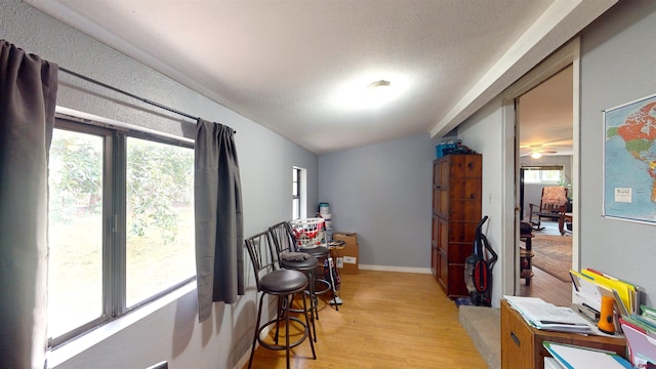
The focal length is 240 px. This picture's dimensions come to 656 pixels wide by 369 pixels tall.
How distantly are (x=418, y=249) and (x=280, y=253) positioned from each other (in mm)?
2577

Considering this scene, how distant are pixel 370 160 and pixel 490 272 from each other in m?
2.42

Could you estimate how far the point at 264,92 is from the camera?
167 centimetres

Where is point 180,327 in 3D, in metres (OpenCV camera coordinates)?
(-0.84, 0.82, 1.37)

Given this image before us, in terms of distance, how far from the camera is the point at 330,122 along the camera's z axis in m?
2.64

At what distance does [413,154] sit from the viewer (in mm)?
4129

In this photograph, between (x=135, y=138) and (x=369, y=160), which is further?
(x=369, y=160)

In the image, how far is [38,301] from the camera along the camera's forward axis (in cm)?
71

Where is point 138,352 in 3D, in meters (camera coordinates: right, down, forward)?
(-0.88, 0.78, 1.11)

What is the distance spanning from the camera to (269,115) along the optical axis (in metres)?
2.13

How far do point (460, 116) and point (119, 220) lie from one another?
310 centimetres

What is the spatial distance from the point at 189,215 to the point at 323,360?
5.27 ft

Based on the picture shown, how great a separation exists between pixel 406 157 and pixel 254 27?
3.57m

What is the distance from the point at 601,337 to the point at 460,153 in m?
2.35

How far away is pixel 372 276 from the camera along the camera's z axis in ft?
12.9

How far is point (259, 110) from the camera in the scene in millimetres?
1989

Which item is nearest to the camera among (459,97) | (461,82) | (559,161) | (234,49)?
(234,49)

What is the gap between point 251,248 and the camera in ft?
6.63

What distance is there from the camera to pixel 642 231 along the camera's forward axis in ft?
3.43

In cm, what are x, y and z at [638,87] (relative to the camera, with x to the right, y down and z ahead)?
(138, -43, 107)

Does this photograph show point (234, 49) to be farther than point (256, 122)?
No

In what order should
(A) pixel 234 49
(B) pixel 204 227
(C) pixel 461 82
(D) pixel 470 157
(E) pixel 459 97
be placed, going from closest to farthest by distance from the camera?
(A) pixel 234 49, (B) pixel 204 227, (C) pixel 461 82, (E) pixel 459 97, (D) pixel 470 157

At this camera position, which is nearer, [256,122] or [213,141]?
[213,141]
